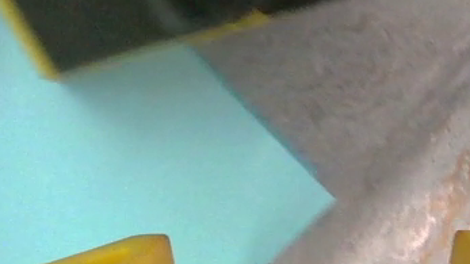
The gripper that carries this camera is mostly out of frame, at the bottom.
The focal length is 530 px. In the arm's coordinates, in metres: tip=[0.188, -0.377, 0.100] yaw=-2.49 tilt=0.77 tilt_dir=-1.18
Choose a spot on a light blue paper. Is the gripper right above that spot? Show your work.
Light blue paper: at (2, 171)
Going straight down, the gripper lands at: (268, 250)
Offset right in the picture ≈ -0.071 m
Offset up in the picture ≈ 0.020 m
Picture right, in the arm's axes = (cos(yaw), sin(yaw)) = (cos(-2.49), sin(-2.49)) = (-0.795, -0.606)
Picture up, in the arm's axes = (-sin(yaw), cos(yaw)) = (0.606, -0.795)
Move = offset right × picture right + offset up × picture up = -0.071 × (-0.795, -0.606) + 0.020 × (0.606, -0.795) = (0.069, 0.027) m
New position = tip + move = (0.188, -0.377) + (0.069, 0.027) = (0.257, -0.350) m
Length of the move = √(0.069² + 0.027²) = 0.074 m
Lined up (within 0.02 m)? 0.074 ≥ 0.02, so no
